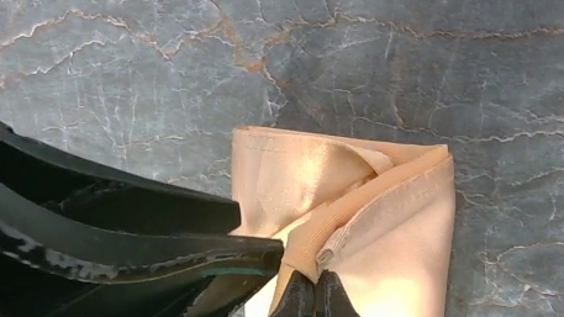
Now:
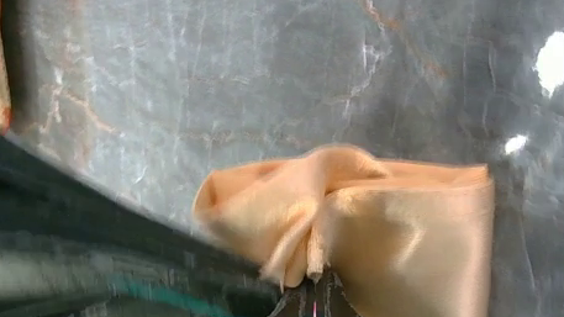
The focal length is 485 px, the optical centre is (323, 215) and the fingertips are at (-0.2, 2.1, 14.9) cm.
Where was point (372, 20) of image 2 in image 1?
[271, 84]
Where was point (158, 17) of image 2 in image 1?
[91, 101]
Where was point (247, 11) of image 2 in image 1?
[174, 88]
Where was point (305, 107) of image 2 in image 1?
[231, 148]
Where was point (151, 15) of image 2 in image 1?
[83, 100]
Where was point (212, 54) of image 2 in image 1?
[147, 122]
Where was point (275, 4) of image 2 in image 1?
[198, 81]
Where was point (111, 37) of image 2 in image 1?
[40, 122]
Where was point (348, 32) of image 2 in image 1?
[256, 94]
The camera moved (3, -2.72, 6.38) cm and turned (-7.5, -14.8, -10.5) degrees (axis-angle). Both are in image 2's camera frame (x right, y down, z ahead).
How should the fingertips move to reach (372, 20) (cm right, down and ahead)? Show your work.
Same point in image 1: (271, 84)
Lens distortion: small
With the camera's turn undone = (271, 84) rotated by (7.5, 14.8, 10.5) degrees = (430, 15)
Shift in x = 430 - 372 = 58 px
Pixels from centre = 430 - 323 = 107 px
Depth = (focal length * move right - pixels from centre * move ahead) / shift = (485 * 3 - 107 * 6.38) / 58 = (1455 - 682.66) / 58 = 772.34 / 58 = 13.3 cm
Right of the camera = (x - centre x) * depth / focal length = (372 - 323) * 13.3 / 485 = 1.3 cm
Down from the camera = (y - centre y) * depth / focal length = (20 - 215) * 13.3 / 485 = -5.3 cm
From the fingertips = (right, down, depth) - fingertips = (1.3, -5.3, 13.3) - (-0.2, 2.1, 14.9) = (1.5, -7.4, -1.6) cm
Is that point where the fingertips would close? no
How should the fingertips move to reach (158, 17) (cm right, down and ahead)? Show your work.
Same point in image 1: (91, 101)
Lens distortion: small
With the camera's turn undone = (91, 101) rotated by (7.5, 14.8, 10.5) degrees = (252, 15)
Shift in x = 252 - 158 = 94 px
Pixels from centre = 252 - 323 = -71 px
Depth = (focal length * move right - pixels from centre * move ahead) / shift = (485 * 3 - (-71) * 6.38) / 94 = (1455 - (-452.98)) / 94 = 1907.98 / 94 = 20.3 cm
Right of the camera = (x - centre x) * depth / focal length = (158 - 323) * 20.3 / 485 = -6.9 cm
Down from the camera = (y - centre y) * depth / focal length = (17 - 215) * 20.3 / 485 = -8.3 cm
From the fingertips = (right, down, depth) - fingertips = (-6.9, -8.3, 20.3) - (-0.2, 2.1, 14.9) = (-6.7, -10.4, 5.4) cm
Is that point where the fingertips would close? no
